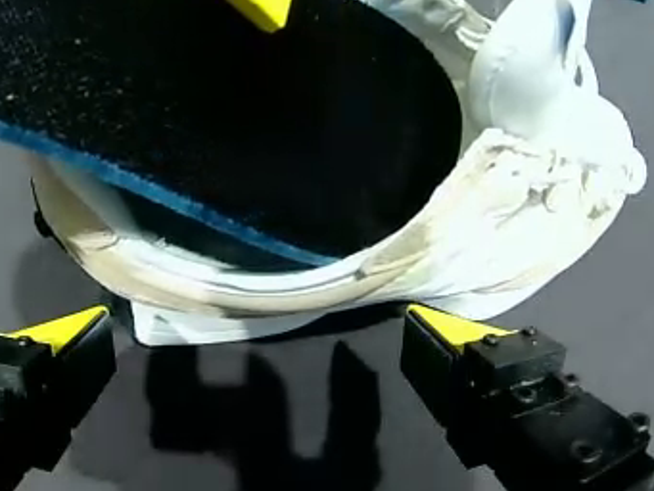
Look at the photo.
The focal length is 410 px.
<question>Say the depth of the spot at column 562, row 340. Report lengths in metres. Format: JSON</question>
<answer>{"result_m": 0.198}</answer>
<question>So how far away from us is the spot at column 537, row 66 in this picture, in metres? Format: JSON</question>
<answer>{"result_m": 0.073}</answer>
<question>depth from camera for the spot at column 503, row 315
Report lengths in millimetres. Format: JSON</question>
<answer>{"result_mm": 198}</answer>
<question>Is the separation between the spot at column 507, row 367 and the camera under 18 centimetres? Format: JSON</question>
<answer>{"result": true}</answer>
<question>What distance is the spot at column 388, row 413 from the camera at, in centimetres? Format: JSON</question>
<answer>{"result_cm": 17.6}</answer>
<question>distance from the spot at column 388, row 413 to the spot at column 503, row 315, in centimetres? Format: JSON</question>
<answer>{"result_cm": 7.7}</answer>
